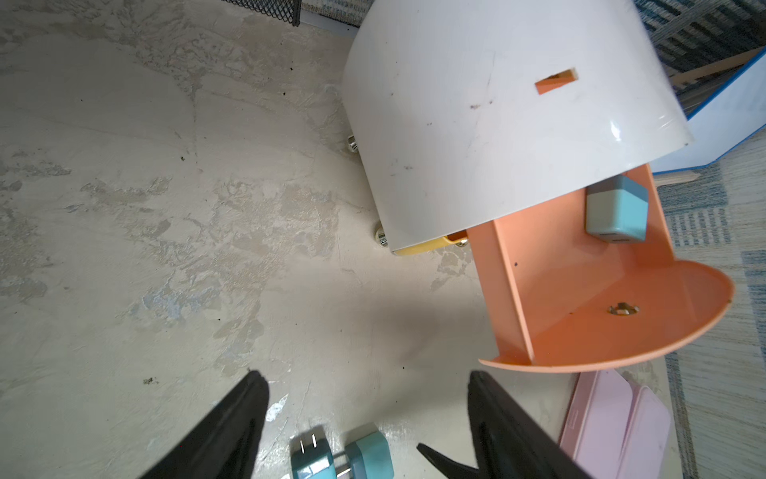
Question: What's the approach distance from the fingertips to the pulled-out peach-orange drawer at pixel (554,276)? Give it in mm. No need to be exact.
Answer: 114mm.

Question: how much to nudge the hand left or right for the pulled-out peach-orange drawer
Give it in mm. No need to be exact.
Answer: 148mm to the right.

